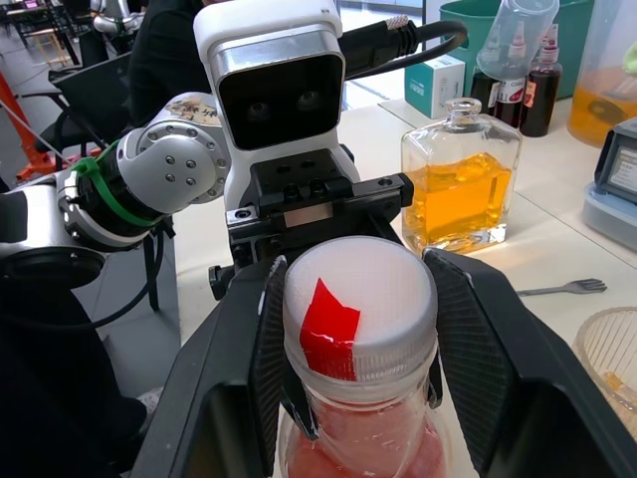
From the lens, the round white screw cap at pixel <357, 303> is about 8.6 cm away.
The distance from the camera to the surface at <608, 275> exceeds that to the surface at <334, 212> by 19.4 cm.
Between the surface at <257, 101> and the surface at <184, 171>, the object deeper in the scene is the surface at <184, 171>.
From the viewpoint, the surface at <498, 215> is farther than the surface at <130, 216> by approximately 11.5 cm.
